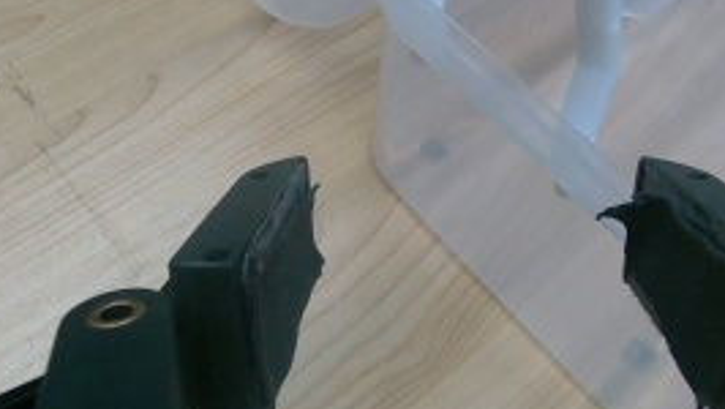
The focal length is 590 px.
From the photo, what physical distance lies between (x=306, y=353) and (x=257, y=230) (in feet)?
0.473

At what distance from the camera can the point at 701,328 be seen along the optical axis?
81 mm

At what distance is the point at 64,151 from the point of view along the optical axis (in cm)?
25.3

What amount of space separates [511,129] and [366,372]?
108 millimetres

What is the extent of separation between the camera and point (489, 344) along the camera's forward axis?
222mm

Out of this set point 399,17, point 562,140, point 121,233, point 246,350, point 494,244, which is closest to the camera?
point 246,350

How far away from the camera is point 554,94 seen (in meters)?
0.283

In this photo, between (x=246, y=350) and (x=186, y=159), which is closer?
(x=246, y=350)

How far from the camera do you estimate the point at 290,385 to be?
21.3 centimetres

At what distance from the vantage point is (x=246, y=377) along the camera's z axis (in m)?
0.079

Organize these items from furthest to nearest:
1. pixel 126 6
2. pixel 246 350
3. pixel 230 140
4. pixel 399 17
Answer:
pixel 126 6
pixel 230 140
pixel 399 17
pixel 246 350

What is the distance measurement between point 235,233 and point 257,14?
0.234 meters

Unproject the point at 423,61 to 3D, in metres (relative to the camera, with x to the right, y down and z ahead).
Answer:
(0.020, -0.045, 0.184)

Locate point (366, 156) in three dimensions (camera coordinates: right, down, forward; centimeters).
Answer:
(0.3, -2.1, 25.9)

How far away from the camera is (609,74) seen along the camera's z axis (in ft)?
0.462

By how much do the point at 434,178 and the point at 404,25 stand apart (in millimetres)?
66

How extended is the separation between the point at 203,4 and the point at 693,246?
266mm

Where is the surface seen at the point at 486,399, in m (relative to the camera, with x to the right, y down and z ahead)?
(0.046, 0.072, 0.213)

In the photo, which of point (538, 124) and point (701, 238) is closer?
point (701, 238)

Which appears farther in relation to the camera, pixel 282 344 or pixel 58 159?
pixel 58 159

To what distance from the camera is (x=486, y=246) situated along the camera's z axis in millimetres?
215

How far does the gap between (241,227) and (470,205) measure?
0.450 ft

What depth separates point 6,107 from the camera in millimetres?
261
